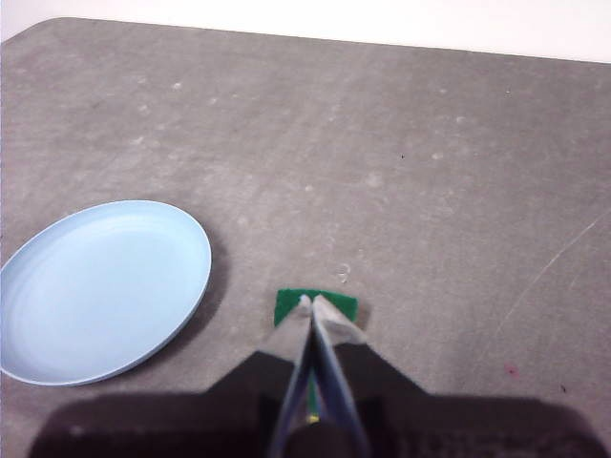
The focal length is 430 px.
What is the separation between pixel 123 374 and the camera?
0.355 metres

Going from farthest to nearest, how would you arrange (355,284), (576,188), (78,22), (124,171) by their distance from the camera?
(78,22), (124,171), (576,188), (355,284)

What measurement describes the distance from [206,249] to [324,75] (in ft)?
1.260

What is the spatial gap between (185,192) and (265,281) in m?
0.168

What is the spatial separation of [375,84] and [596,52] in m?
0.327

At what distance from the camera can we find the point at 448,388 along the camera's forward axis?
1.081ft

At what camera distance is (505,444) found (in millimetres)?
53

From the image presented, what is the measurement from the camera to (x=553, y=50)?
651mm

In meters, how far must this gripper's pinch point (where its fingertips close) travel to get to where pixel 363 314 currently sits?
0.253

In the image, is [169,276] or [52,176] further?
[52,176]

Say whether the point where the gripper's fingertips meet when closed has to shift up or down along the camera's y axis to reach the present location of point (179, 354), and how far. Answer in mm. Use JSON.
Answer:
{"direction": "down", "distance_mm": 81}

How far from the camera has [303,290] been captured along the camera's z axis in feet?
1.183

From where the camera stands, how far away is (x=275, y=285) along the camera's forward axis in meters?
0.405

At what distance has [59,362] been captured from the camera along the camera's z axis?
35.3cm

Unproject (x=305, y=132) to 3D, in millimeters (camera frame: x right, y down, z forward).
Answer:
(-11, -127, 570)

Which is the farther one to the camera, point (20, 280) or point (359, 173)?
point (359, 173)

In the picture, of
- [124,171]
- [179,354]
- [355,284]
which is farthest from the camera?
[124,171]

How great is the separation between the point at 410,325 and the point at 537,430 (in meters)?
0.324

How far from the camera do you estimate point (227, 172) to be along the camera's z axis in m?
0.523

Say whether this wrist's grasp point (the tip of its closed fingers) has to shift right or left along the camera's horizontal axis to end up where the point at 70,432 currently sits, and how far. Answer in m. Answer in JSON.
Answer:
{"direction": "left", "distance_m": 0.029}

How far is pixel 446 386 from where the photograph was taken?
33.1 centimetres

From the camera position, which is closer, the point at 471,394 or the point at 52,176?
the point at 471,394

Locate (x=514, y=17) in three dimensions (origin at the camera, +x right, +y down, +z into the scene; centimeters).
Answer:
(29.6, -31.0, 63.7)

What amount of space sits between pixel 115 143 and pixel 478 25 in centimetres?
56.0

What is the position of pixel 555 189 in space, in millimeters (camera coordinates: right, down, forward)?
(260, -41, 466)

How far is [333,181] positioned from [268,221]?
93 millimetres

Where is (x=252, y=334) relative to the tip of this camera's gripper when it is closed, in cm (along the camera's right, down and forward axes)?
(-5.2, 6.7, 23.8)
